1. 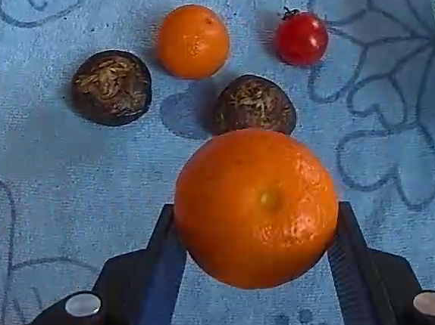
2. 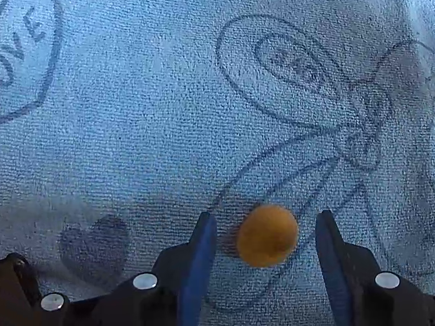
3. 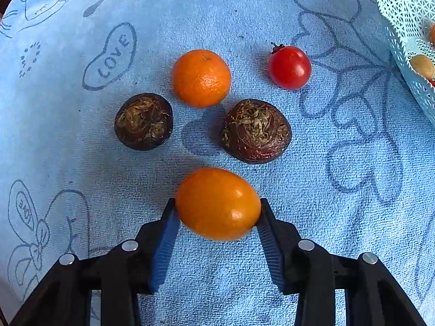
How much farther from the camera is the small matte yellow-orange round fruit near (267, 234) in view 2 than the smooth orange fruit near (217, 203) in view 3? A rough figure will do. 3cm
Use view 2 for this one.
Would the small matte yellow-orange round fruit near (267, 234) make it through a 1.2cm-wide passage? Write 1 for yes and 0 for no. 0
